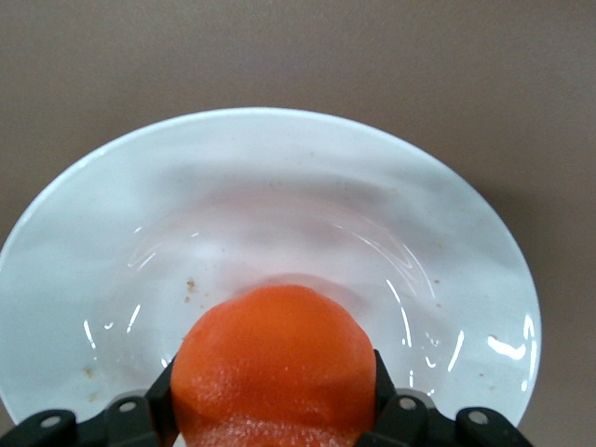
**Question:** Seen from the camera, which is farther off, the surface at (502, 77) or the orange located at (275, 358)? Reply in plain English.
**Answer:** Measured from the camera, the farther of the surface at (502, 77) and the orange located at (275, 358) is the surface at (502, 77).

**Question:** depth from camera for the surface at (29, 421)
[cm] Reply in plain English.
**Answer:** The z-distance from the camera to the surface at (29, 421) is 10.2 centimetres.

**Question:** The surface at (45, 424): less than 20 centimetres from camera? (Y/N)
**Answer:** Y.

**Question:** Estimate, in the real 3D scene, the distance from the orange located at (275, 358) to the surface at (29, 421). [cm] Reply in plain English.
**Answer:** The distance of the orange located at (275, 358) from the surface at (29, 421) is about 7.1 centimetres.

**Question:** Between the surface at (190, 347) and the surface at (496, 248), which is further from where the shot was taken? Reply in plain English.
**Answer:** Of the surface at (496, 248) and the surface at (190, 347), the more distant from the viewpoint is the surface at (496, 248).

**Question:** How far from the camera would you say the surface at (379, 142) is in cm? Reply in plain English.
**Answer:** From the viewpoint of this photo, the surface at (379, 142) is 13.1 centimetres away.

